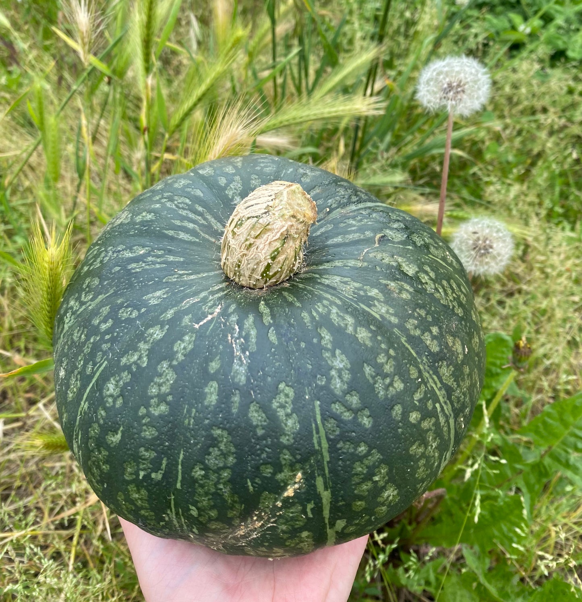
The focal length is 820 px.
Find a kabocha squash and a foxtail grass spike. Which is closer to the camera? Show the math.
Kabocha squash: pixel (264, 362), depth: about 35.7 cm
Foxtail grass spike: pixel (45, 276), depth: about 40.8 cm
Comparison: 35.7 < 40.8
Answer: kabocha squash
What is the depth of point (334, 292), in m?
0.38
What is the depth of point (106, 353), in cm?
37.0
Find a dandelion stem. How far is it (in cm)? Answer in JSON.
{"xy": [445, 174], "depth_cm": 46.5}
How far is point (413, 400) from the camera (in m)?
0.37
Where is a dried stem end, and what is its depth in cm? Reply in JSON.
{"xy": [267, 235], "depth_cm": 37.5}
